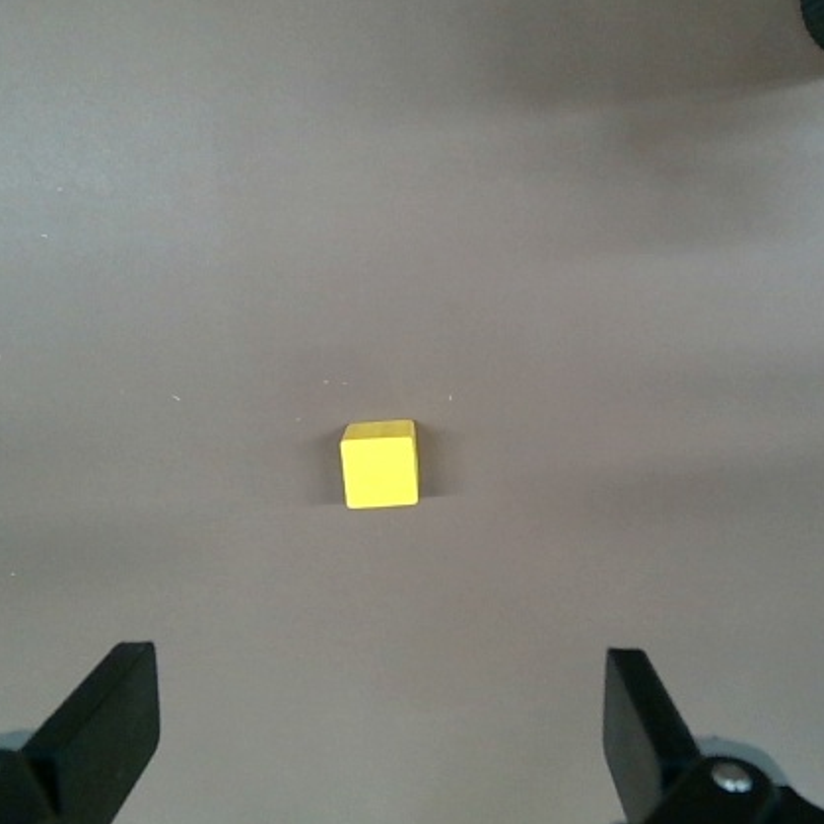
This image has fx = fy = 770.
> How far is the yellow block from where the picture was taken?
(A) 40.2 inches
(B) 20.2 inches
(B) 20.2 inches
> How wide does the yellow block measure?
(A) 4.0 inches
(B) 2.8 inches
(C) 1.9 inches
(C) 1.9 inches
